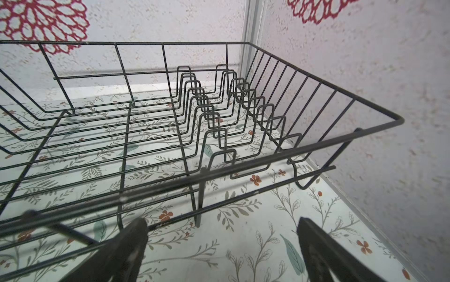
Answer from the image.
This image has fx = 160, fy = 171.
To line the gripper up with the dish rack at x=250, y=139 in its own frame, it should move 55 mm to the right and 50 mm down.
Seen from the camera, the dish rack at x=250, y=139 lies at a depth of 299 mm.
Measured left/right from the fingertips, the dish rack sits 55 mm to the right.
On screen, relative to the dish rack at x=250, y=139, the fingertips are lower.
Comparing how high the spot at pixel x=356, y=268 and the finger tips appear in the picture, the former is lower.
